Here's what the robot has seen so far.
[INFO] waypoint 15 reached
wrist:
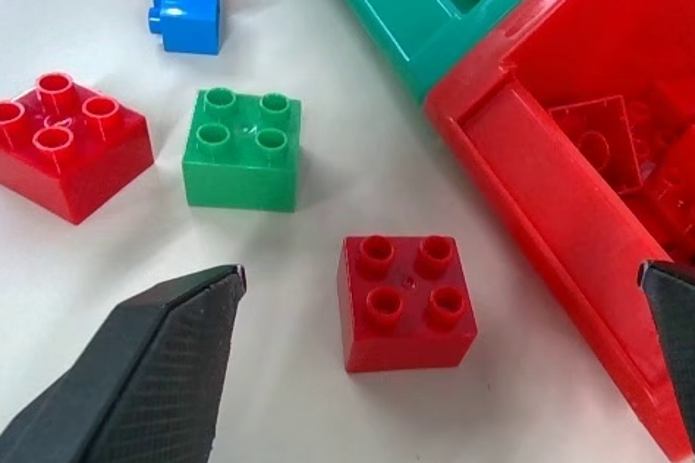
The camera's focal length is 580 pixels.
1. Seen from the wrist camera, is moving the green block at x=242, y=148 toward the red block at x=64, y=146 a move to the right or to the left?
left
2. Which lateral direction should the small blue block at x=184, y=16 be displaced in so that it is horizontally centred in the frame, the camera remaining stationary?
right
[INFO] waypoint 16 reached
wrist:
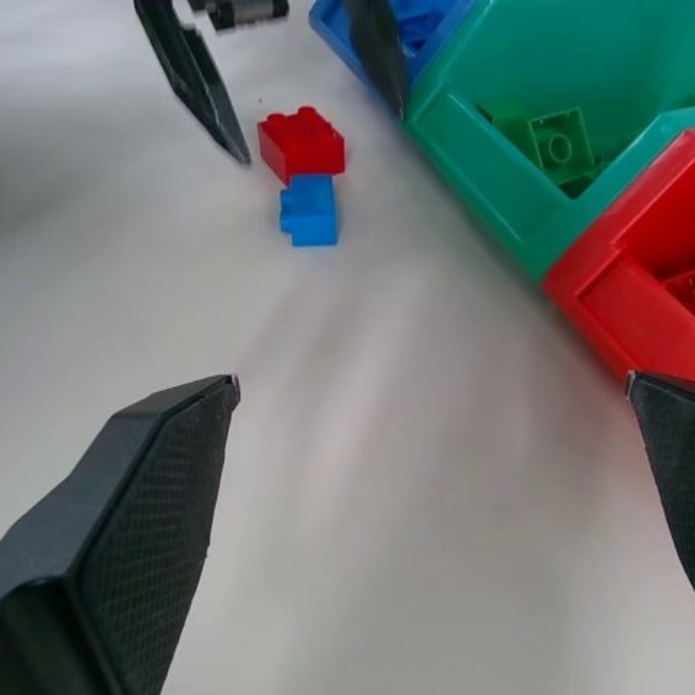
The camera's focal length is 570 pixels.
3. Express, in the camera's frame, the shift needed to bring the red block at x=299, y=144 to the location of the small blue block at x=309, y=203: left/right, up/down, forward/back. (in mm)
8 right, 32 down, 19 back
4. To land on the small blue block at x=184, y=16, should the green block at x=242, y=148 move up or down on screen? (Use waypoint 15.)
up
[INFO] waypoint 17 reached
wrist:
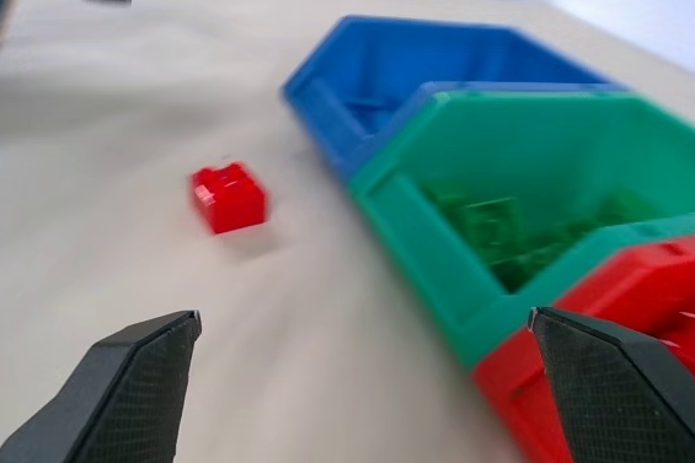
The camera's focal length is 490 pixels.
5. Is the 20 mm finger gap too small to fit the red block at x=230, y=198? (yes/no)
yes
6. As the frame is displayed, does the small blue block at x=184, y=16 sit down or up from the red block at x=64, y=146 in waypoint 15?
up
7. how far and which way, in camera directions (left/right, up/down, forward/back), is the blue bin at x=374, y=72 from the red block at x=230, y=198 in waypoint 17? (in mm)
79 right, 100 up, 77 forward
